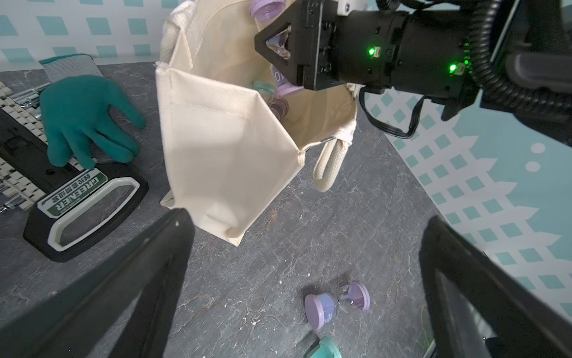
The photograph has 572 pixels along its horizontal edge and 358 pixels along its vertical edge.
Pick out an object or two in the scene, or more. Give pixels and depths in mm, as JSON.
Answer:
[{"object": "cream canvas bag", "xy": [225, 142], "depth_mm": 188}, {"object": "purple-capped hourglass", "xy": [266, 6], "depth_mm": 250}, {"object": "green glove", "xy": [82, 115], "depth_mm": 303}]

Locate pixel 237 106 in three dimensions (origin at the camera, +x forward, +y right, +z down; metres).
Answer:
(0.159, -0.035, -0.050)

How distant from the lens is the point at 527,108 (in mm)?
139

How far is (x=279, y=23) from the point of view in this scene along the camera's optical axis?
0.207m

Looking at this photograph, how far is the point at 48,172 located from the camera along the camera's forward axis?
0.298 m

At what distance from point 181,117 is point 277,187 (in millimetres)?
95

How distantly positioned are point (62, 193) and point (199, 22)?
27.5 centimetres

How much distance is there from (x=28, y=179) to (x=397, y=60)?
437mm

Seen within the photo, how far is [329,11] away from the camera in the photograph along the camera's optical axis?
7.04 inches

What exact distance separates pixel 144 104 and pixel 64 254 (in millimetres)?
269

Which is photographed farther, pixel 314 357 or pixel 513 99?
pixel 314 357

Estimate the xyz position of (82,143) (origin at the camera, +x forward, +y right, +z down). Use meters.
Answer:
(0.300, -0.277, -0.046)

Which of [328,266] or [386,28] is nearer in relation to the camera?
[386,28]

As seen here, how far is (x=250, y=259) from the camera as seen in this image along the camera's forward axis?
370 mm

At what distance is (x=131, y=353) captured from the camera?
0.229 ft

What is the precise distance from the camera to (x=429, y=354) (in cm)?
41.3

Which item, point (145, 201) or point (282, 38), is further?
point (145, 201)

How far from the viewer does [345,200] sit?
515 millimetres
